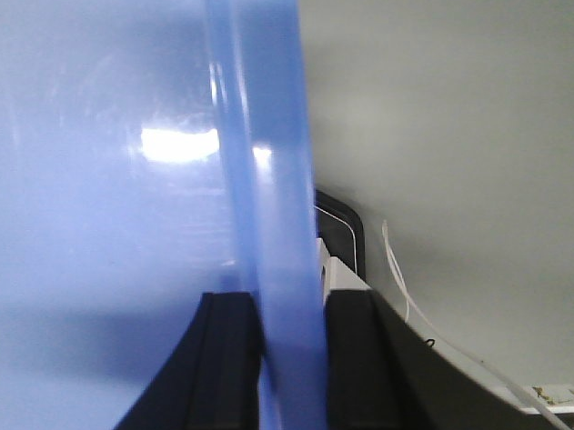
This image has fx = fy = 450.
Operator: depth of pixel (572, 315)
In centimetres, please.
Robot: 90.5 cm
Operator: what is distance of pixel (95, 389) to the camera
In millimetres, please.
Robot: 152 mm
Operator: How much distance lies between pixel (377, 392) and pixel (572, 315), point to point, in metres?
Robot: 1.009 m
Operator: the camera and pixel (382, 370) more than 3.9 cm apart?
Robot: Yes
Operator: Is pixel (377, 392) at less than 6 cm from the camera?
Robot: No
